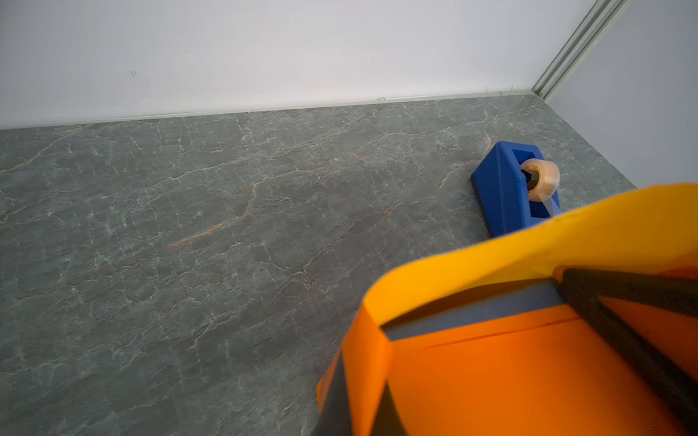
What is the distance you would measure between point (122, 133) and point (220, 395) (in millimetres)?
321

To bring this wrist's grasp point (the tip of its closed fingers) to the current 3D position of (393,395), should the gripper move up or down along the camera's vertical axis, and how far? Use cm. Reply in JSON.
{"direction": "down", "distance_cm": 1.8}

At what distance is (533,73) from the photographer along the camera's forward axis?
1.825 feet

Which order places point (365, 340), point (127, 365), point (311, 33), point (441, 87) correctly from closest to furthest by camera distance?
1. point (365, 340)
2. point (127, 365)
3. point (311, 33)
4. point (441, 87)

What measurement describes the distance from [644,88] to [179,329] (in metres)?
0.78

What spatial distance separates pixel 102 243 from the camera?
0.24m

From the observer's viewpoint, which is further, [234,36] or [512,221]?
[234,36]

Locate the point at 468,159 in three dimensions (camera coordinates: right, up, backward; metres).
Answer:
(0.184, 0.083, -0.392)

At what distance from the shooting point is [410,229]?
0.30m

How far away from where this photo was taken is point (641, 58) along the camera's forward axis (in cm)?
44.5

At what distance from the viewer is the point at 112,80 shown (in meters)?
0.31

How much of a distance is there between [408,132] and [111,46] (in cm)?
39.6

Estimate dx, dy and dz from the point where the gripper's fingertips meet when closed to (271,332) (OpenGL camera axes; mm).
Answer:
(-73, -48, -127)

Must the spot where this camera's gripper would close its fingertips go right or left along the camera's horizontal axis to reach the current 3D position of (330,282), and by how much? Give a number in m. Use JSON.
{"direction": "left", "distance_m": 0.022}

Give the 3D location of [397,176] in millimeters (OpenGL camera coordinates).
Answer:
(63, 51, -348)

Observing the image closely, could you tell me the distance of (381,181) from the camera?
0.34 meters

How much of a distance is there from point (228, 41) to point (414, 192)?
0.31 metres

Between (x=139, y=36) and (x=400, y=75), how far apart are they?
1.226 feet

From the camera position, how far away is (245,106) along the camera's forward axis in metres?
0.37

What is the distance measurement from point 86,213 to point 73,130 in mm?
131

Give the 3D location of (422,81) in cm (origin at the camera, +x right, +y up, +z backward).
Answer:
(13.3, 23.8, -46.9)

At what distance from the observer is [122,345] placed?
20.0 centimetres

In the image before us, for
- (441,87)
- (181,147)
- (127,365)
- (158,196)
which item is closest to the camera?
(127,365)

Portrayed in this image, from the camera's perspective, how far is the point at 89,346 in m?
0.20

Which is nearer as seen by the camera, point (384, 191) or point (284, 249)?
point (284, 249)

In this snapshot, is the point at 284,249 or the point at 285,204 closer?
the point at 284,249

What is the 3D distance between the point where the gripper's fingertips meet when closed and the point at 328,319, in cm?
14.8
